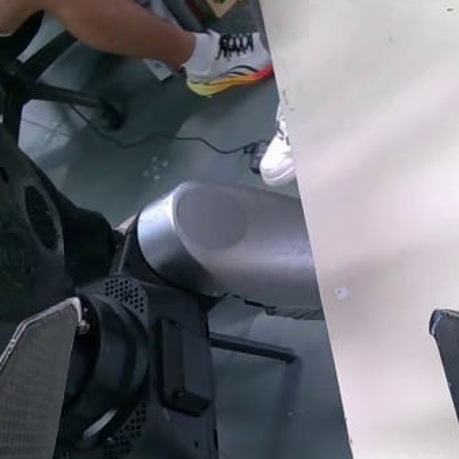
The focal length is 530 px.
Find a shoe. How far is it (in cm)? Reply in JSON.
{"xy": [241, 63], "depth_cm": 120.3}
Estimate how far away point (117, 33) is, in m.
1.063
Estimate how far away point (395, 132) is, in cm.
19.1
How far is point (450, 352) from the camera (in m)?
0.100
